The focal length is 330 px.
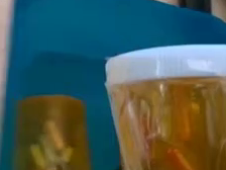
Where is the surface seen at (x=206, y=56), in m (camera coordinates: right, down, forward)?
(0.019, -0.006, 0.066)

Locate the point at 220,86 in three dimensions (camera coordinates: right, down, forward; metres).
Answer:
(0.022, 0.000, 0.065)

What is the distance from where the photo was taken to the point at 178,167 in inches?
2.66

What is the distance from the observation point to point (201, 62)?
0.07 m

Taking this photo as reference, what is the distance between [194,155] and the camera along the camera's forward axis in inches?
2.62

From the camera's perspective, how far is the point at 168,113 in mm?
68

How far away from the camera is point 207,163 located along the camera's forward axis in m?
0.07

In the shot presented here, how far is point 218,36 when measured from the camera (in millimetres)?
194

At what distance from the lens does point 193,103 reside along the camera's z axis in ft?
0.22

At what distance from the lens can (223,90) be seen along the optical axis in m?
0.07

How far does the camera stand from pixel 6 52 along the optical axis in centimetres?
22.5
